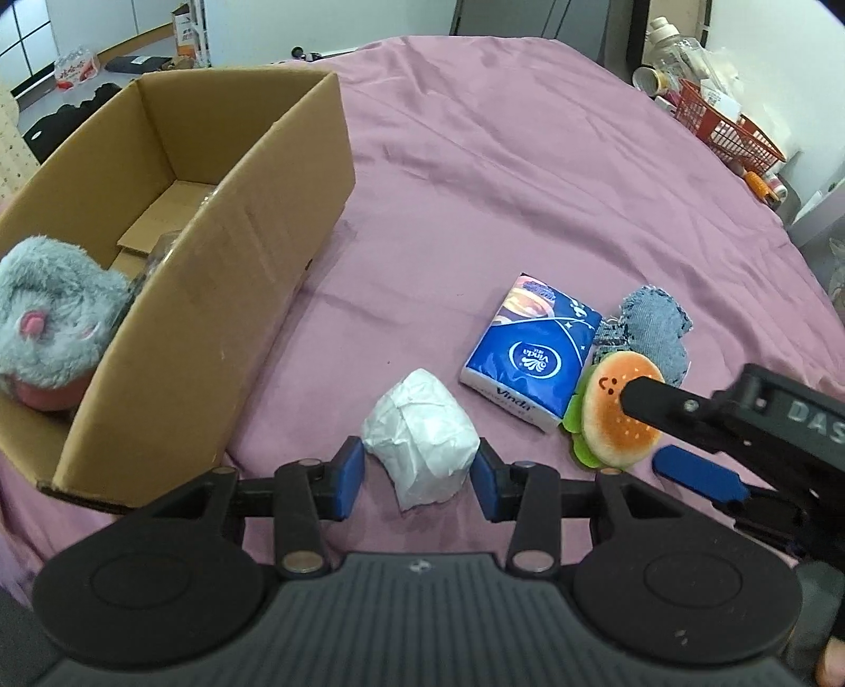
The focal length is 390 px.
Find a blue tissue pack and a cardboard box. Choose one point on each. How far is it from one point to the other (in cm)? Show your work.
Blue tissue pack: at (526, 363), depth ≈ 16.9 cm
Cardboard box: at (148, 420), depth ≈ 9.5 cm
Offset across the image ≈ 12.8 cm
Depth offset = 16.9 - 9.5 = 7.4 cm
Total distance = √(offset across the image² + depth offset²) = √(12.8² + 7.4²) = 14.8 cm
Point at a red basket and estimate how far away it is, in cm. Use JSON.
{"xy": [693, 118], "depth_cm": 39.2}
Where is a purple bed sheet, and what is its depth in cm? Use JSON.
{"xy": [503, 158], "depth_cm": 26.4}
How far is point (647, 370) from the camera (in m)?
0.167
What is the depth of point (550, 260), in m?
0.228
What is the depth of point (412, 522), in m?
0.150
